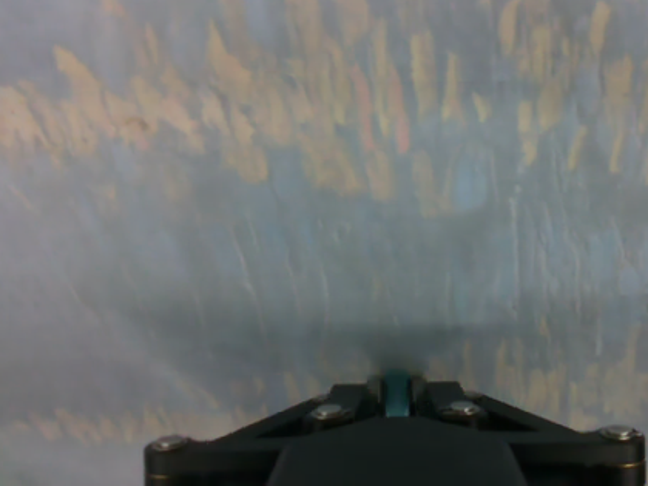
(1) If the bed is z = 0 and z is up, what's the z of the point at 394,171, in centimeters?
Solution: It's 0.0 cm up.
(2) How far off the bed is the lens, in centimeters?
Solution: The camera is at 16.0 cm.
